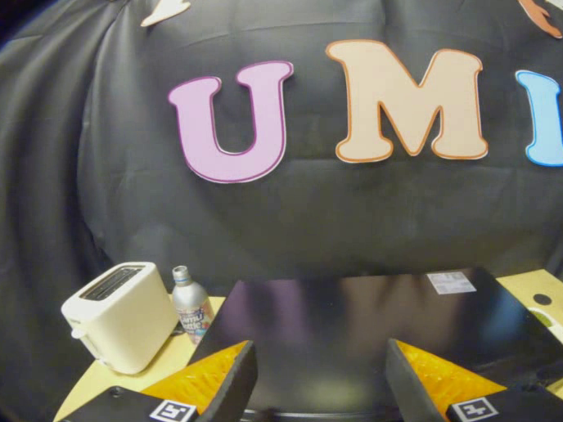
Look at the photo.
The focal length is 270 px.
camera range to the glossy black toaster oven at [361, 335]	19 centimetres
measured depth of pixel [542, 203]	43 centimetres
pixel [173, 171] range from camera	60 centimetres
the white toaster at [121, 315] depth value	34 centimetres
